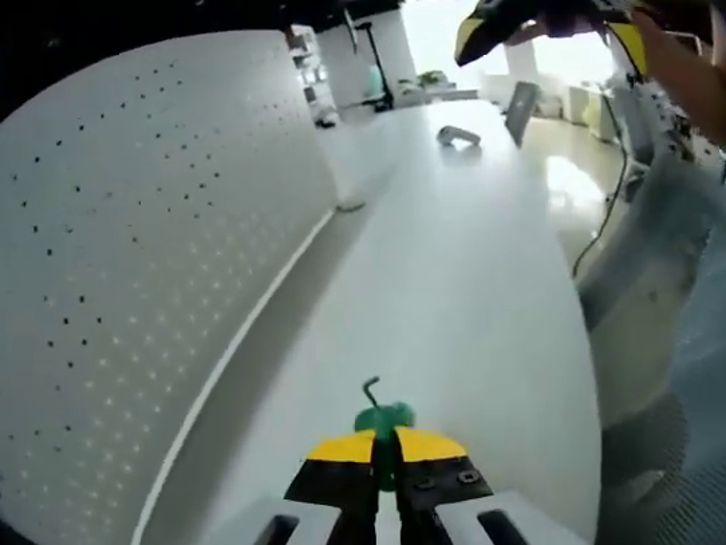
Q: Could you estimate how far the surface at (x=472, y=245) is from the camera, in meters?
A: 0.343 m
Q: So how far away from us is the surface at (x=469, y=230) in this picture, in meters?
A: 0.369 m
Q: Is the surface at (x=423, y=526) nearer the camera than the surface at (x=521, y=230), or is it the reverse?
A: the surface at (x=423, y=526)
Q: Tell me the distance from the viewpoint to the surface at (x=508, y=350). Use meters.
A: 0.218 m
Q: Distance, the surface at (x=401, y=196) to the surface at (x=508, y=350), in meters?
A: 0.365 m
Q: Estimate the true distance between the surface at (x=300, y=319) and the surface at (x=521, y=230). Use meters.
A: 0.309 m
